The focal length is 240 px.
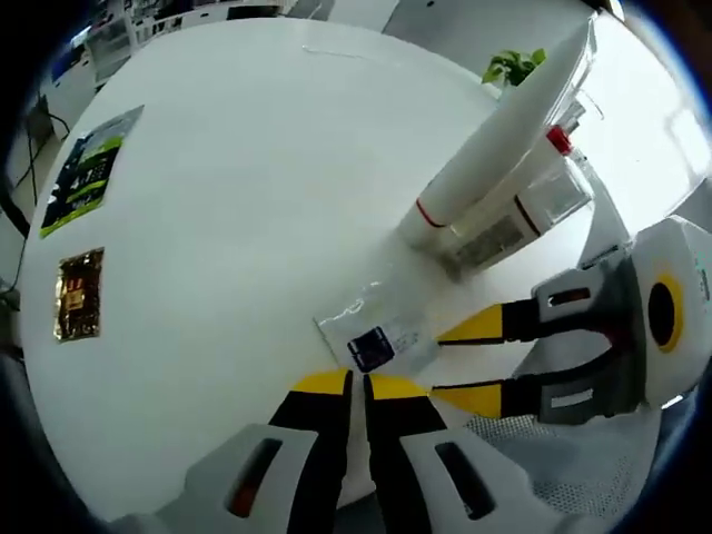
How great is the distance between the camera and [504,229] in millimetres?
120

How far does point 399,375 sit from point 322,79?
1.168 ft

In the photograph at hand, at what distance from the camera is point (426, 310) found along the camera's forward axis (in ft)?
0.513

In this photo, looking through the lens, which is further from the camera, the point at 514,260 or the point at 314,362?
the point at 514,260

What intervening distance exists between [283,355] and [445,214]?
0.124 meters

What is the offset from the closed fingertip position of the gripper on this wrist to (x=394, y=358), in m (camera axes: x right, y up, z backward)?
(0.023, -0.005, -0.011)

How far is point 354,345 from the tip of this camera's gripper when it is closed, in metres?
0.009

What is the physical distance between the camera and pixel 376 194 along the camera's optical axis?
0.184m

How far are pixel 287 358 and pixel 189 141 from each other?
0.638ft

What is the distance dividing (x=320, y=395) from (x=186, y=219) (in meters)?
0.135

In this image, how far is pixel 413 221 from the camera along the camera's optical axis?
0.156 metres

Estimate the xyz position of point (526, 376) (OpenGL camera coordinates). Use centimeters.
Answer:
(8.8, -5.8, -9.2)

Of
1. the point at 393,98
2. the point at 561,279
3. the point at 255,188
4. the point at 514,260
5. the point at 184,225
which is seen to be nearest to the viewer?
the point at 561,279

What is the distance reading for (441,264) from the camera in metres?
0.178

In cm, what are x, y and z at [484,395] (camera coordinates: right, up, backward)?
(6.7, -7.0, -10.2)

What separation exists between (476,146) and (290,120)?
177 millimetres

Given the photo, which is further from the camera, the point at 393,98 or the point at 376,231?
the point at 393,98

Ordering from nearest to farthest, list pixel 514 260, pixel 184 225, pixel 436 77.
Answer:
pixel 184 225 → pixel 514 260 → pixel 436 77

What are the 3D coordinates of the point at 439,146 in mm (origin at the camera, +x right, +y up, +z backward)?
(101, 154, -261)

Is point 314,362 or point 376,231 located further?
point 376,231

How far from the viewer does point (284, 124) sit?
0.607 feet

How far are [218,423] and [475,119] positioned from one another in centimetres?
59.9

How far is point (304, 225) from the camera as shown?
15.1cm

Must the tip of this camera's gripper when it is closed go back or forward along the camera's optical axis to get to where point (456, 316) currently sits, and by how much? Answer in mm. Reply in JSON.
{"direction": "forward", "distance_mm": 39}

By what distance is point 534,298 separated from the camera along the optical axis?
0.342 feet

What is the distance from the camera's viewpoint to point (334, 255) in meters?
0.150

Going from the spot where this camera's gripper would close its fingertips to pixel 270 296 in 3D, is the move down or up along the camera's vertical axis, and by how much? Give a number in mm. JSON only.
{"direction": "up", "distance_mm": 34}
